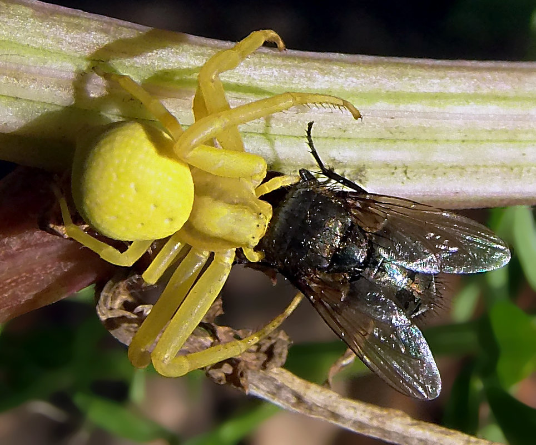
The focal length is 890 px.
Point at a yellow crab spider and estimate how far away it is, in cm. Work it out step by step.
Location: (182, 203)
Edges: (157, 369), (218, 53)
Size in the image = √((218 - 157)² + (369 - 53)²) = 322 px
Actual size ≈ 1.6 cm
Depth = focal length × actual size / size in the image = 890 × 1.6 / 322 = 4.4 cm
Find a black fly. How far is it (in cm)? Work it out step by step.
Location: (375, 266)
Edges: (288, 189), (439, 375)
Size in the image = √((439 - 288)² + (375 - 189)²) = 240 px
Actual size ≈ 1.3 cm
Depth = focal length × actual size / size in the image = 890 × 1.3 / 240 = 4.8 cm
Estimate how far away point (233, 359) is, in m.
0.05
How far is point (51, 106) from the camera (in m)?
0.04
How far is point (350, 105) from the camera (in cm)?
4.4
